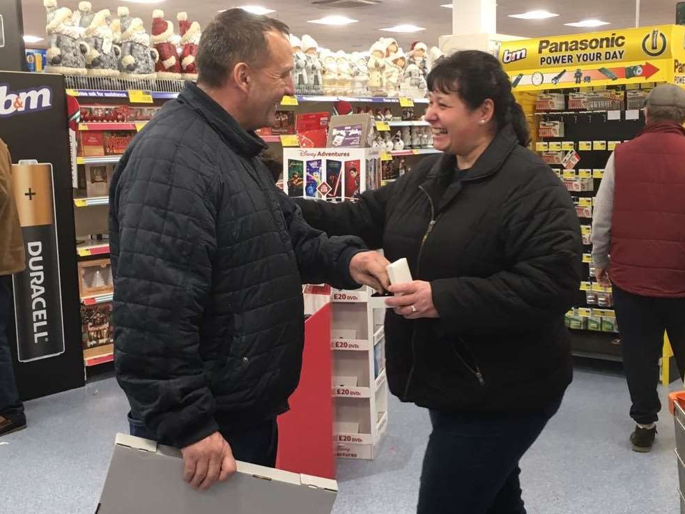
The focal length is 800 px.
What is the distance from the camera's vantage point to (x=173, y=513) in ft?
5.86

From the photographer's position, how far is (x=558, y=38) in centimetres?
551

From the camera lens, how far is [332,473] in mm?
3760

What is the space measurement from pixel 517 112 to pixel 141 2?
1234 cm

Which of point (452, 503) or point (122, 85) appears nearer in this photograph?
point (452, 503)

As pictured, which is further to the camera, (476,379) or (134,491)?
(476,379)

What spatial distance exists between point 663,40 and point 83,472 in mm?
4209

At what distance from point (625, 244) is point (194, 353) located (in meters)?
3.08

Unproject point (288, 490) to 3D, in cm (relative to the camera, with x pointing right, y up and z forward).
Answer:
(-12, -51, 176)

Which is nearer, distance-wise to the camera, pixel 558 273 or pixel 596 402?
pixel 558 273

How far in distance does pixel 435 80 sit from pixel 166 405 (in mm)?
1163

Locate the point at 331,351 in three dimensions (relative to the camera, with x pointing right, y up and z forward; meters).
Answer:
(-0.05, -0.46, 3.87)

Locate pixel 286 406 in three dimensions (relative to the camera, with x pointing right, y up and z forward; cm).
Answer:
(-14, -38, 203)

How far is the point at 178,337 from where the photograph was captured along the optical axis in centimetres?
167

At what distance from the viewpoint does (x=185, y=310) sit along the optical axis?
1668 millimetres

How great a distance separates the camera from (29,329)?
16.1ft

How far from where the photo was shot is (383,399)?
14.2 feet

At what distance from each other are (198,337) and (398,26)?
16.1 m

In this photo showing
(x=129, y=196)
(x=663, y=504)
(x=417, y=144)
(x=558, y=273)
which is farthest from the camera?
(x=417, y=144)

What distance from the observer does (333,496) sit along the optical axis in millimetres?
1761

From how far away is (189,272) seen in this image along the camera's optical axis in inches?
66.0

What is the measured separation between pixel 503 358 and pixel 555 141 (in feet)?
13.1

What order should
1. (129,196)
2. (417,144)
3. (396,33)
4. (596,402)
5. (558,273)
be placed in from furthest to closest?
(396,33)
(417,144)
(596,402)
(558,273)
(129,196)
